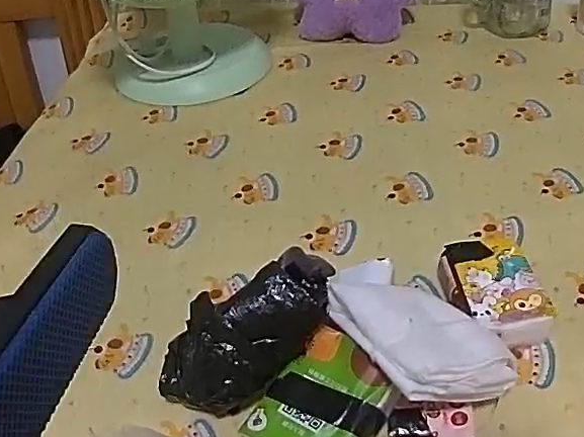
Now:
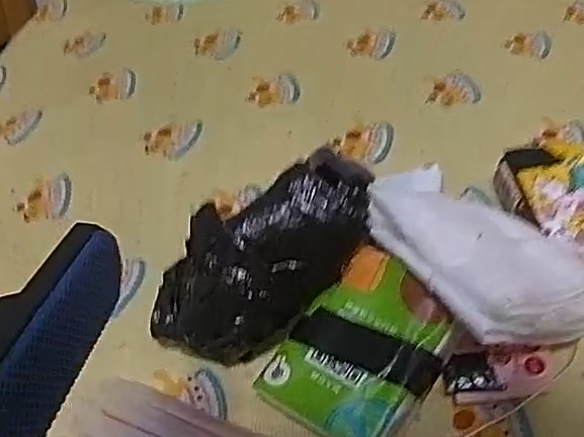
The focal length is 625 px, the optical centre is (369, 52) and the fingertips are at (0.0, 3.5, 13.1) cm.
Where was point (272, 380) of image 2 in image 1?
[253, 427]
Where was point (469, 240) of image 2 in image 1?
[403, 323]
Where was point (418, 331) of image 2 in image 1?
[364, 391]
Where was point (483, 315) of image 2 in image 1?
[409, 380]
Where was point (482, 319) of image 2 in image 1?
[408, 383]
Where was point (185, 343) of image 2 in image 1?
[186, 399]
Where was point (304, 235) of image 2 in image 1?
[277, 318]
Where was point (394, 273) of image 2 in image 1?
[346, 347]
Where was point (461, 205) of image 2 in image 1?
[403, 294]
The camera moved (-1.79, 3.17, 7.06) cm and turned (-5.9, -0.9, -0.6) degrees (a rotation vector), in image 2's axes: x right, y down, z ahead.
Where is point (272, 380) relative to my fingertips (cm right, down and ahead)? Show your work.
Same point in image 1: (253, 427)
Lens distortion: too large to triangulate
Estimated depth ~ 20.3 cm
Right of the camera ~ -3.5 cm
Down from the camera ~ 11.9 cm
From the fingertips = (right, down, depth) - fingertips = (-3.5, 11.9, 20.3) - (0.0, 3.5, 13.1) = (-3.5, 8.4, 7.2) cm
Between the fingers? no
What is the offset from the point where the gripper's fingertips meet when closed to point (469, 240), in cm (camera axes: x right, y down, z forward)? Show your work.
Same point in image 1: (403, 323)
Lens distortion: noticeable, but triangulation still works here
Without the rotation = (403, 323) rotated by (5.9, 0.9, 0.6) degrees = (409, 250)
Parallax in x = 409 - 469 = -60 px
Pixels from centre = 409 - 369 = 40 px
Depth = (focal length * move right - pixels from centre * move ahead) / parallax = (625 * (-1.79) - 40 * 7.06) / (-60) = (-1118.75 - 282.4) / (-60) = -1401.15 / (-60) = 23.4 cm
Right of the camera ~ 3.9 cm
Down from the camera ~ 7.3 cm
From the fingertips = (right, down, depth) - fingertips = (3.9, 7.3, 23.4) - (0.0, 3.5, 13.1) = (3.9, 3.8, 10.3) cm
Between the fingers? no
